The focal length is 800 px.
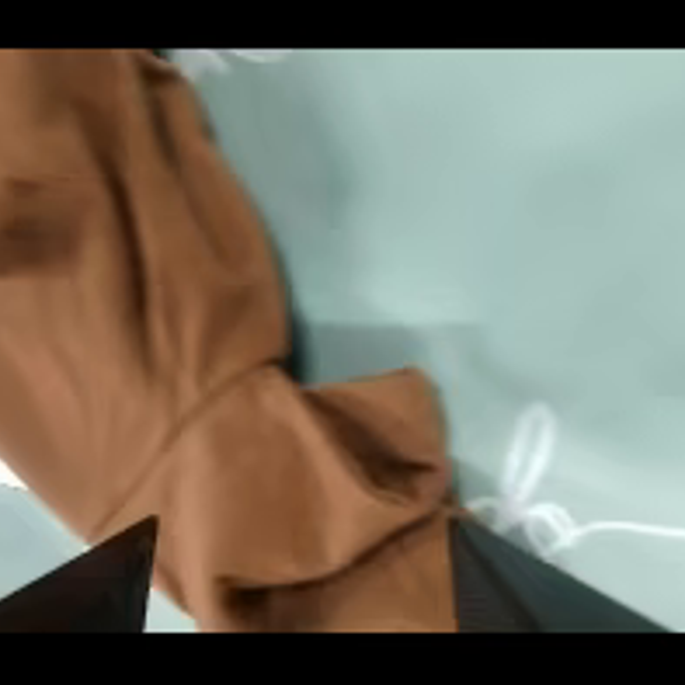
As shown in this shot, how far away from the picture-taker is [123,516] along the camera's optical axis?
273 millimetres

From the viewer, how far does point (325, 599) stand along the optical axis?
22.5cm

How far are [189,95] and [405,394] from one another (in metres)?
0.099

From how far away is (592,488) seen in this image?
0.573 ft

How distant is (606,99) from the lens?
5.98 inches

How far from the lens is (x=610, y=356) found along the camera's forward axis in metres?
0.164

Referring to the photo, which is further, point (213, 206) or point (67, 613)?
point (213, 206)

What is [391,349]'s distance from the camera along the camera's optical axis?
0.199m

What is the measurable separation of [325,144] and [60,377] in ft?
0.451

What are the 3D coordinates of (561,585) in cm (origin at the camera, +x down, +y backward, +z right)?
(4.7, -15.3, 4.2)

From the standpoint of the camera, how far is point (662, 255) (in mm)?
153

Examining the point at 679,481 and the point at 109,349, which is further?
the point at 109,349

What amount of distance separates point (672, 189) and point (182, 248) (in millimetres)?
124

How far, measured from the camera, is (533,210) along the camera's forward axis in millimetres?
166

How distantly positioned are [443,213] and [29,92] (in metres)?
0.125

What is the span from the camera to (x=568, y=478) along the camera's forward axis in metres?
0.177

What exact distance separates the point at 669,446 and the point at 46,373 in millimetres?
206

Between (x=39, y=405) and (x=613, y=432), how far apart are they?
204mm

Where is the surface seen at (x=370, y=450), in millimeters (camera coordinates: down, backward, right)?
(28, -205, 7)

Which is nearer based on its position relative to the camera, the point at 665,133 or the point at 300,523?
the point at 665,133

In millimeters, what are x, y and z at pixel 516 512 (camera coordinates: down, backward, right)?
(40, -189, 41)
